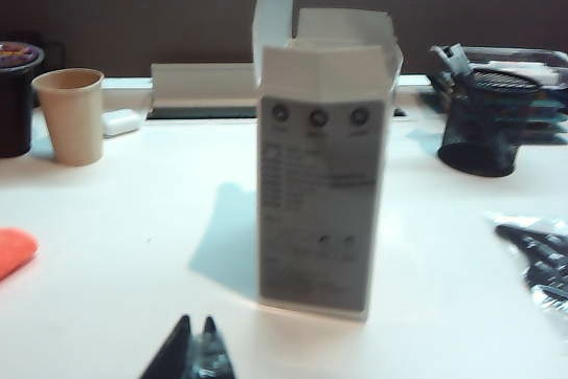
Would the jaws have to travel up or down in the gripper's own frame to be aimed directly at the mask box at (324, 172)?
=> down
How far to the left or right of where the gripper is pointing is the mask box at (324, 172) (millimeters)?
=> right by 57 mm
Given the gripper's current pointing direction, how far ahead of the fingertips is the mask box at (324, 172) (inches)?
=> approx. 7.0 in
